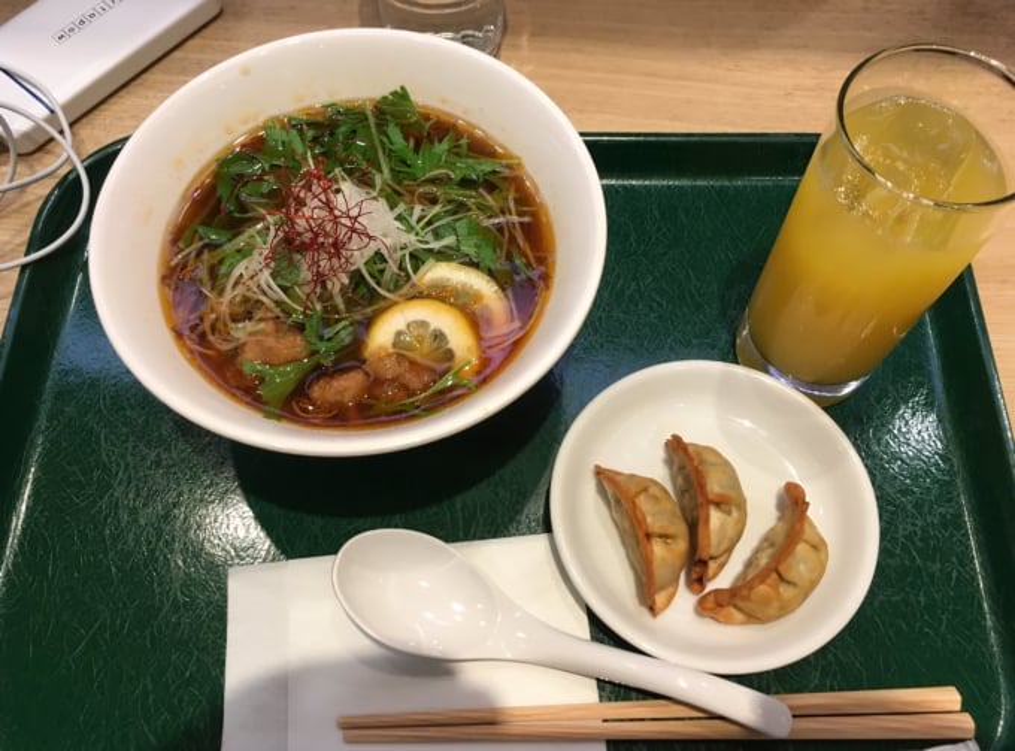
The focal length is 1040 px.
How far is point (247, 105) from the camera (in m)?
0.410
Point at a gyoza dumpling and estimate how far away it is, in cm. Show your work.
Location: (708, 506)
Edges: (697, 444), (717, 574)
Size in the image = sqrt((717 - 697)^2 + (574 - 444)^2) = 132 px
True size: about 4.8 cm
Depth = focal length * true size / size in the image = 1040 * 4.8 / 132 = 37.8 cm
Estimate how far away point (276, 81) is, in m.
0.407
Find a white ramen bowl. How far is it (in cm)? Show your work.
Location: (290, 91)
Edges: (88, 257), (594, 167)
Size in the image = sqrt((594 - 88)^2 + (257 - 167)^2) = 514 px
True size: about 19.1 cm
Depth = focal length * true size / size in the image = 1040 * 19.1 / 514 = 38.6 cm
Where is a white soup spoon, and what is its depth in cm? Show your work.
Location: (497, 627)
Edges: (336, 565), (788, 726)
Size in the image = sqrt((788 - 336)^2 + (726 - 565)^2) = 480 px
True size: about 16.9 cm
Depth = focal length * true size / size in the image = 1040 * 16.9 / 480 = 36.6 cm
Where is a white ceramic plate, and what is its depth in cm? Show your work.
Location: (761, 469)
Edges: (573, 424), (863, 597)
Size in the image = sqrt((863 - 573)^2 + (597 - 424)^2) = 338 px
True size: about 12.9 cm
Depth = focal length * true size / size in the image = 1040 * 12.9 / 338 = 39.7 cm
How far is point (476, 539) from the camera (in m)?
0.395
